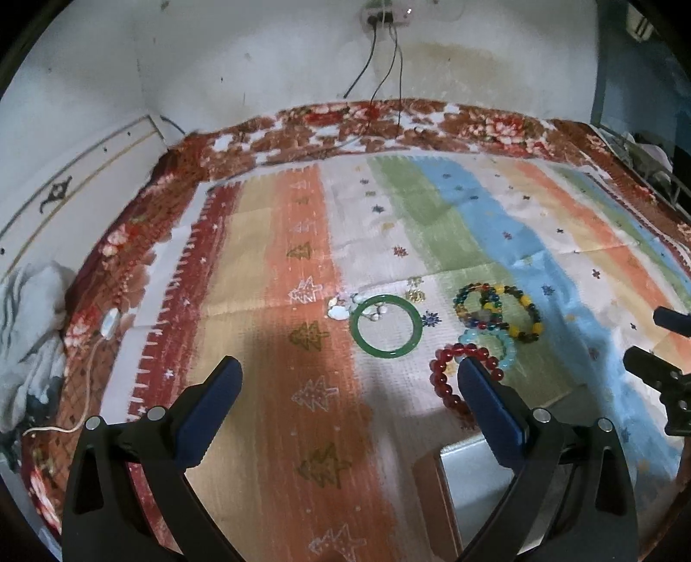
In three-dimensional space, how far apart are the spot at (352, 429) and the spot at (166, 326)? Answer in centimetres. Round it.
My estimate is 26 cm.

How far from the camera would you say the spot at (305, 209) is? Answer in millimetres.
It's 443 mm away.

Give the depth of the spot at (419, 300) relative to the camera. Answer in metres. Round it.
Approximately 0.30 m.

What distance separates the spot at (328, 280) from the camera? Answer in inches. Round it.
About 13 in from the camera.

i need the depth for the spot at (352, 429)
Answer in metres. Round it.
I'd estimate 0.20 m.

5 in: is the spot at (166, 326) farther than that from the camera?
yes

